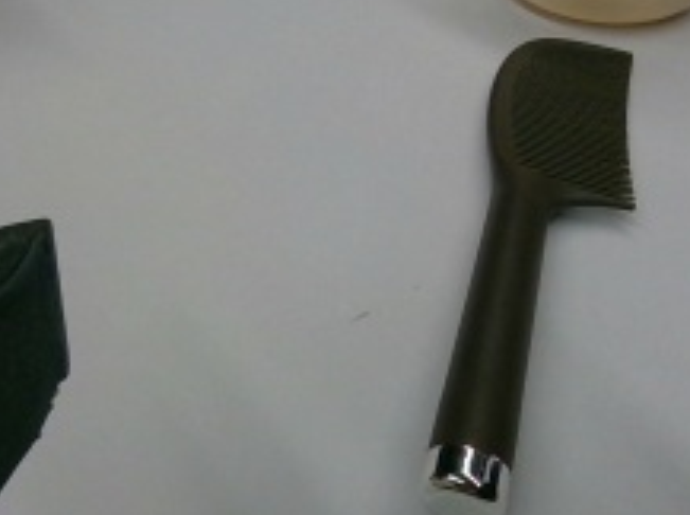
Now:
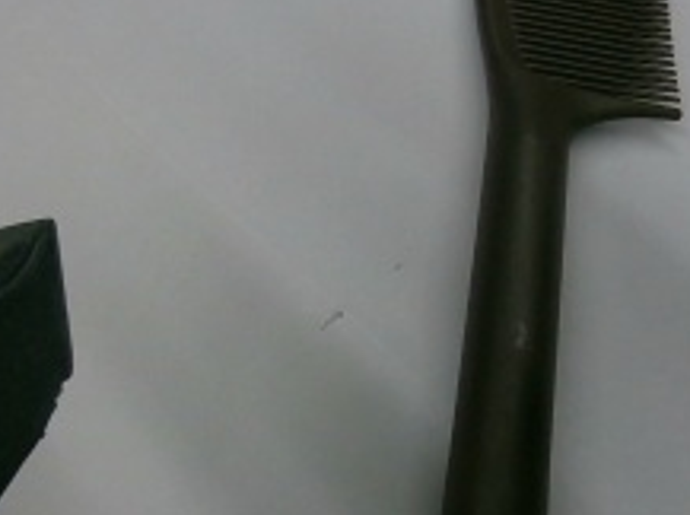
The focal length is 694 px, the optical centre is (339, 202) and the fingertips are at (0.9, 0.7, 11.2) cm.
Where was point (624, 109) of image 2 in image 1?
[593, 199]
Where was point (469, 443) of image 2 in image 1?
[461, 369]
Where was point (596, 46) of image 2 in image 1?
[573, 161]
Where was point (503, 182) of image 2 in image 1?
[497, 227]
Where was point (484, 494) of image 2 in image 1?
[472, 396]
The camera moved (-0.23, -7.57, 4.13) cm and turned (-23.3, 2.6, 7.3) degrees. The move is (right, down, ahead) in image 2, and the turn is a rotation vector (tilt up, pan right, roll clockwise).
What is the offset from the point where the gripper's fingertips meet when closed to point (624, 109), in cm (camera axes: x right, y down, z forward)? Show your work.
In image 1: (593, 199)
Lens distortion: small
With the camera's turn undone = (593, 199) rotated by (23.3, -2.6, -7.3) degrees = (559, -132)
Shift in y = -132 − 109 = -241 px
Pixels from centre = -132 − 202 = -334 px
Depth = (focal length × move down − pixels from centre × move ahead) ÷ shift = (694 × (-7.57) − (-334) × 4.13) ÷ (-241) = (-5253.58 − (-1379.42)) ÷ (-241) = -3874.16 ÷ (-241) = 16.1 cm
Right of the camera = (x − centre x) × depth ÷ focal length = (624 − 339) × 16.1 ÷ 694 = 6.6 cm
Down from the camera = (y − centre y) × depth ÷ focal length = (109 − 202) × 16.1 ÷ 694 = -2.2 cm
From the fingertips = (right, down, depth) − fingertips = (6.6, -2.2, 16.1) − (0.9, 0.7, 11.2) = (5.7, -2.9, 4.9) cm
If I closed now, would that point be between the fingertips? no
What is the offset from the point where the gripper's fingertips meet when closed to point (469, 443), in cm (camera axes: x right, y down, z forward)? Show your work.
In image 1: (461, 369)
Lens distortion: small
With the camera's turn undone = (461, 369) rotated by (23.3, -2.6, -7.3) degrees = (429, 68)
Shift in y = 68 − 443 = -375 px
Pixels from centre = 68 − 202 = -134 px
Depth = (focal length × move down − pixels from centre × move ahead) ÷ shift = (694 × (-7.57) − (-134) × 4.13) ÷ (-375) = (-5253.58 − (-553.42)) ÷ (-375) = -4700.16 ÷ (-375) = 12.5 cm
Right of the camera = (x − centre x) × depth ÷ focal length = (469 − 339) × 12.5 ÷ 694 = 2.3 cm
Down from the camera = (y − centre y) × depth ÷ focal length = (443 − 202) × 12.5 ÷ 694 = 4.3 cm
From the fingertips = (right, down, depth) − fingertips = (2.3, 4.3, 12.5) − (0.9, 0.7, 11.2) = (1.4, 3.6, 1.3) cm
If I closed now, would that point be between the fingertips? no
